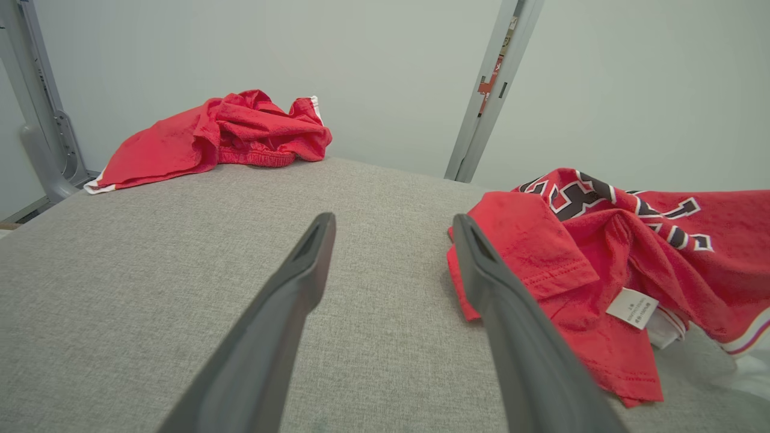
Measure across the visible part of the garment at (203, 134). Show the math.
True size ≈ 7.6 cm
Edges: (199, 106), (209, 169)
Size in pixels = √((209 - 199)² + (169 - 106)²) = 64 px
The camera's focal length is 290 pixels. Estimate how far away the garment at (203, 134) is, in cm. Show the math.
Depth = focal length × true size / size in pixels = 290 × 7.6 / 64 = 34.4 cm
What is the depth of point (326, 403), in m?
0.17
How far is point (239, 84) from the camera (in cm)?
65.4
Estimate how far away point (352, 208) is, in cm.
32.8
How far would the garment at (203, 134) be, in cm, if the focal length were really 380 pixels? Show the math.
Depth = focal length × true size / size in pixels = 380 × 7.6 / 64 = 45.1 cm
